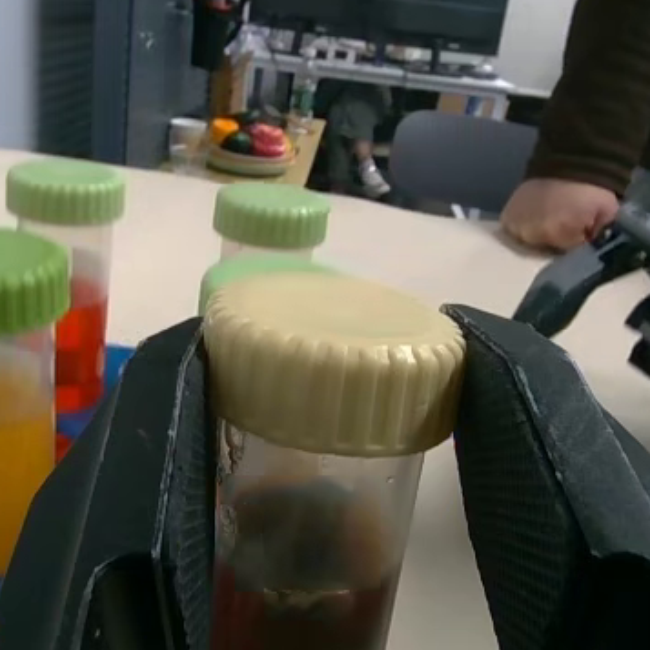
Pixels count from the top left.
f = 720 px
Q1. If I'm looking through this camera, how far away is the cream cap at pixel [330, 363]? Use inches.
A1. 3.0 inches

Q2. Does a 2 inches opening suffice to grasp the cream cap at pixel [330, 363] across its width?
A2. yes

